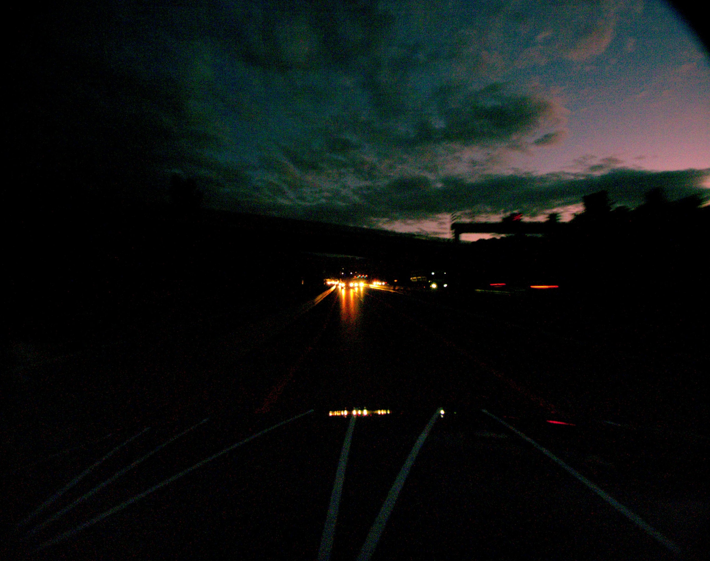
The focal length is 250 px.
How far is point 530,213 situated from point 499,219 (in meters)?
2.69

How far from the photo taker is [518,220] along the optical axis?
23.2 metres

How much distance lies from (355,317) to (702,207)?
44.0m

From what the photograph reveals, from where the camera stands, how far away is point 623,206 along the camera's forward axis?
150 ft

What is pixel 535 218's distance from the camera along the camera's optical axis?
23.6m

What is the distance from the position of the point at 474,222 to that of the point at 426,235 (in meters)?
14.1

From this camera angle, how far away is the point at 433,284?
43.8 metres

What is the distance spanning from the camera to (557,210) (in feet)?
76.5

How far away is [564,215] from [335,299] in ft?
75.2

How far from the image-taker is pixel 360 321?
33.8ft

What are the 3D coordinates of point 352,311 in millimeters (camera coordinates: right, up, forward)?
(-220, -1532, 13473)

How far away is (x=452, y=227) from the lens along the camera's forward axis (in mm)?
24089

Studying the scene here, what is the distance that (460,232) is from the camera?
23506 mm

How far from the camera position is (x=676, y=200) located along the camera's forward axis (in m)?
29.5

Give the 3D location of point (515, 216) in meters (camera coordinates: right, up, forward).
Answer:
(14.88, 6.22, 23.29)

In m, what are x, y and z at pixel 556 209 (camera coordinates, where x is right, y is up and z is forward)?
(18.70, 6.87, 23.26)
